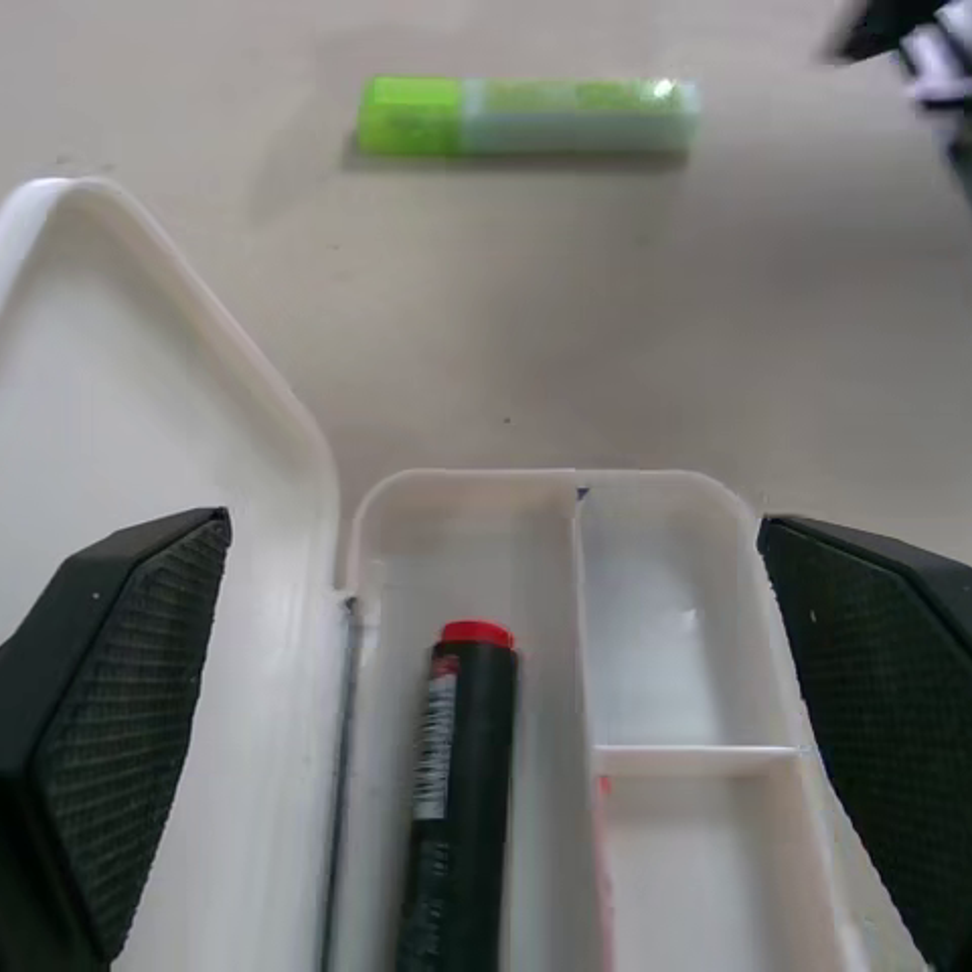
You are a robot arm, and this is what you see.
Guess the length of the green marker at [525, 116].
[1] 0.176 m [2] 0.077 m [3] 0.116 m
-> [3]
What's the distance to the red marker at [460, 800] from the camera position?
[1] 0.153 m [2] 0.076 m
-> [1]
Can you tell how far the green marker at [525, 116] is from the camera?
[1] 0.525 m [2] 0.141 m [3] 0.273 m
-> [3]
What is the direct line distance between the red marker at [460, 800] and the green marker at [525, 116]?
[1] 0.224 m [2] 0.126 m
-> [1]
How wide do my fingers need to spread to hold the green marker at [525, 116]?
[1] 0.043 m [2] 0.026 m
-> [2]
